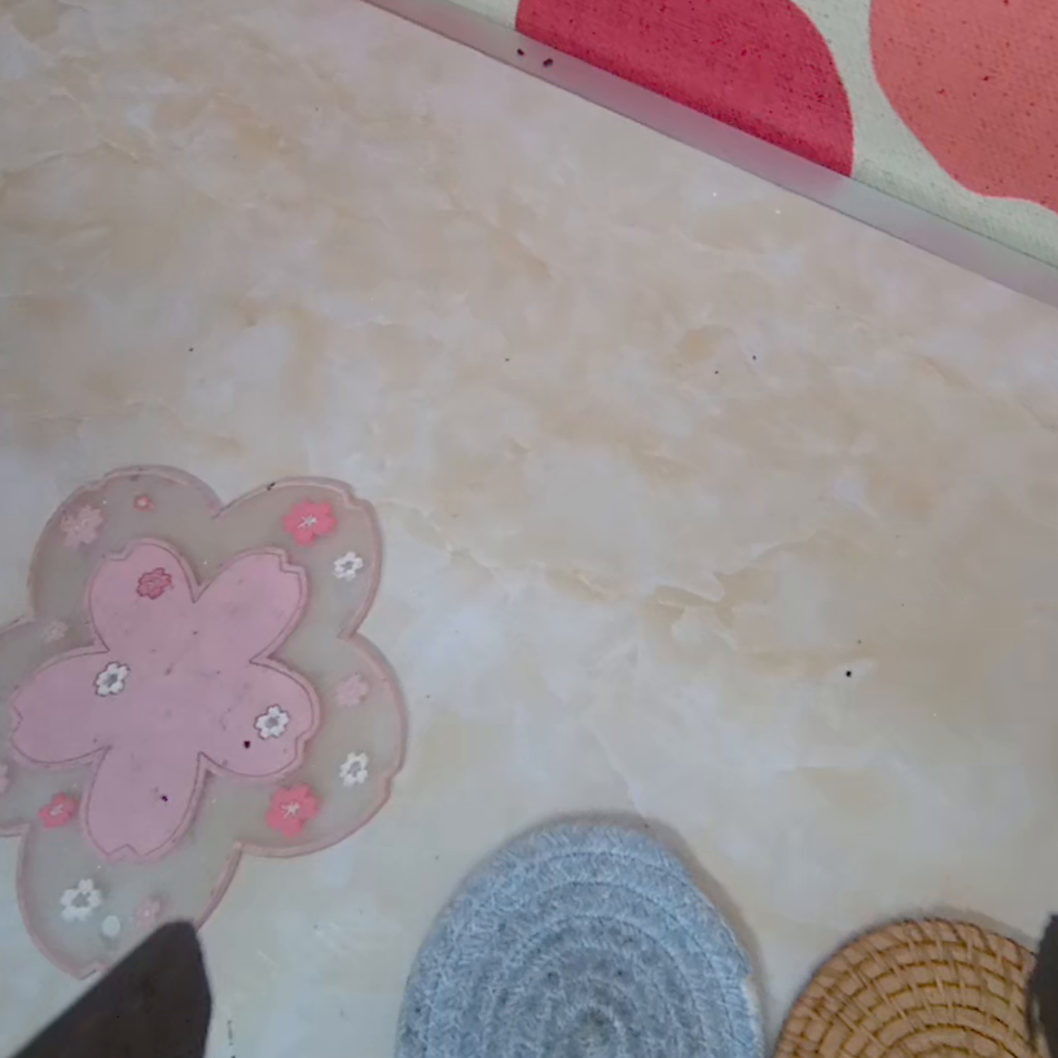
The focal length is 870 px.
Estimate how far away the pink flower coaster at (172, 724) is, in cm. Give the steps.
Actual size: about 14.1 cm
Edge pixels: (62, 507), (264, 854)
Apparent size = sqrt((264 - 62)^2 + (854 - 507)^2) = 402 px
Depth = focal length * actual size / apparent size = 870 * 14.1 / 402 = 30.5 cm
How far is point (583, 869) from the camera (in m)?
0.264
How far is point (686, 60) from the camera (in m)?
0.414
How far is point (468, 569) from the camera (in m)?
0.308
